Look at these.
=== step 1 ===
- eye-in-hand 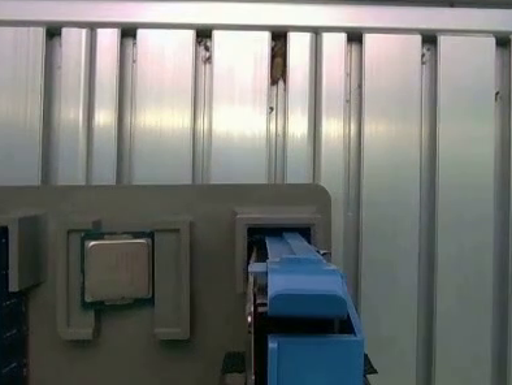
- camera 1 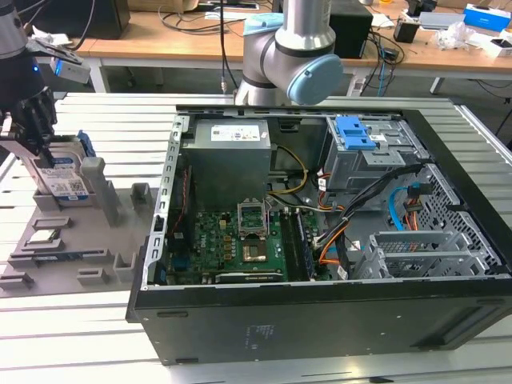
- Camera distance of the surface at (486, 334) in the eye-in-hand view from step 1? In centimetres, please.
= 27.1
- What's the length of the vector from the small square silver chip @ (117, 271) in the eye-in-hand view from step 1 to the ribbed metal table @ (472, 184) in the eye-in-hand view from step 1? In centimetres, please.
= 18.8
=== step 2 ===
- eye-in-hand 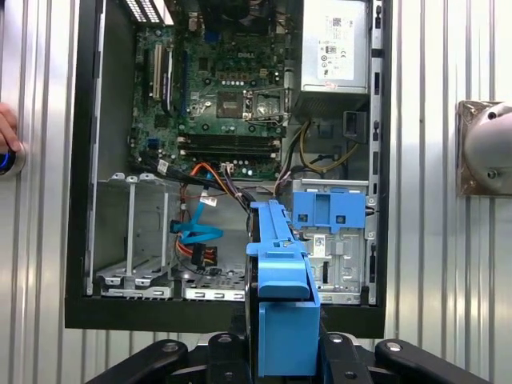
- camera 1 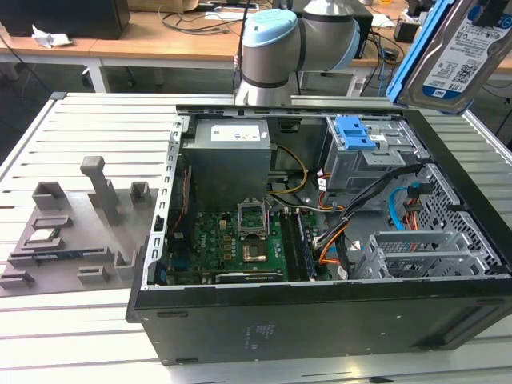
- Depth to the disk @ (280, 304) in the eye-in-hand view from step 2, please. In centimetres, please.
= 10.7
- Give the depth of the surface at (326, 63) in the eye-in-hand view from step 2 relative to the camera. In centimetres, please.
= 37.2
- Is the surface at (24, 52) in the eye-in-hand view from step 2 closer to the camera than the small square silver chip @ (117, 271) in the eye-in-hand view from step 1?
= No.
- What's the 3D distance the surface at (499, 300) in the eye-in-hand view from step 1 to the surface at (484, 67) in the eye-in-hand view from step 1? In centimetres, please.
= 12.5
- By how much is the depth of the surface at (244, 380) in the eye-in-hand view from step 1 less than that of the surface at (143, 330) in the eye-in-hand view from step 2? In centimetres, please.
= 21.7
